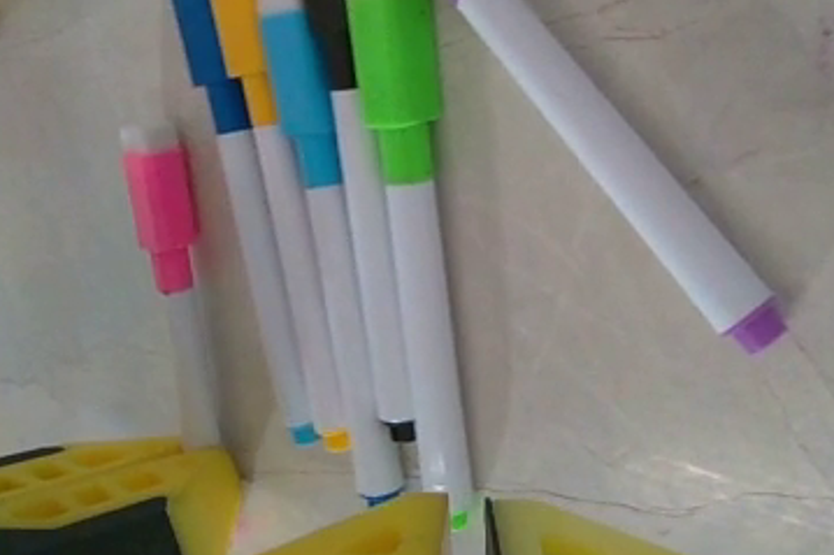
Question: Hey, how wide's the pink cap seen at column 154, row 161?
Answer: Approx. 1.4 cm

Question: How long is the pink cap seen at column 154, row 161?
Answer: Approx. 4.0 cm

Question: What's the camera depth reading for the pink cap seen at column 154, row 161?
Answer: Approx. 21.0 cm

